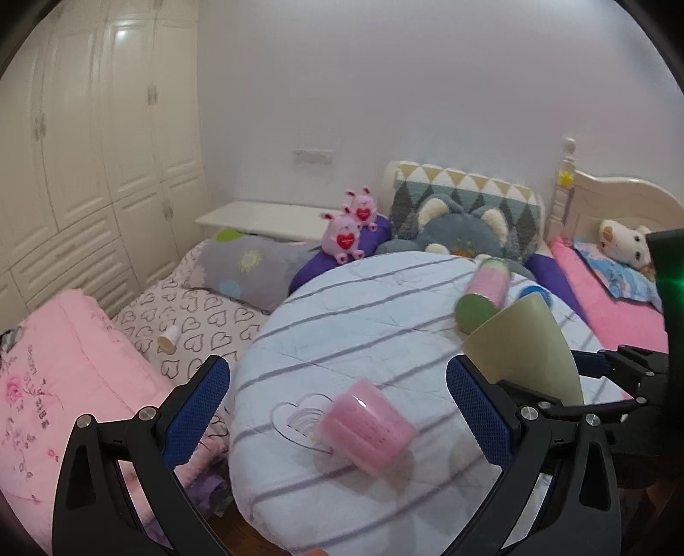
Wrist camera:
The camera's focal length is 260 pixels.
**Question:** Find the depth of the point at x=543, y=211.
**Answer:** Approximately 33.1 inches.

**Question:** distance from camera to the point at x=118, y=193?
**Answer:** Approximately 43.2 inches.

**Question:** The point at x=142, y=360 vs the point at x=169, y=142: is the first one nearer the camera?
**Answer:** Yes.

**Question:** Measure the point at x=317, y=326 to the point at x=246, y=380, straight line.
**Answer:** Approximately 4.5 inches.

**Question:** Depth difference? the point at x=562, y=283 vs. the point at x=246, y=380.
**Answer:** Approximately 15.2 inches.

**Question:** How far back from the lens is the point at x=317, y=326?
**Answer:** Approximately 13.3 inches.

